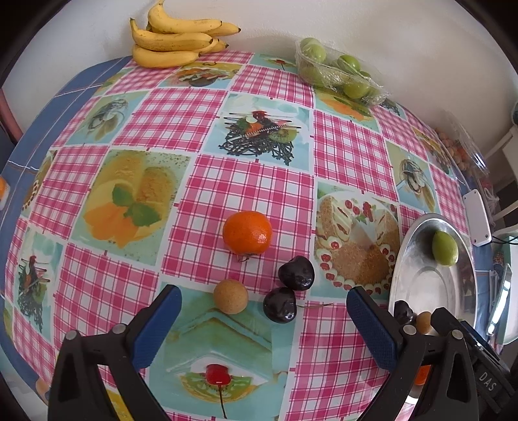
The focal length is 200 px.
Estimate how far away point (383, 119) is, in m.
0.275
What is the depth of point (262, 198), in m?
0.180
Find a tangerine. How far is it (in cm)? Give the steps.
Location: (247, 230)
Endpoints: (222, 233), (271, 233)
Size in pixels = 271 − 222 = 49 px
Real size ≈ 3.5 cm
Depth = focal length × real size ÷ size in pixels = 200 × 3.5 ÷ 49 = 14.3 cm
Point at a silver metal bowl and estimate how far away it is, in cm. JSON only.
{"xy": [429, 285], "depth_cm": 17.8}
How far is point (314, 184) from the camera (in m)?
0.193
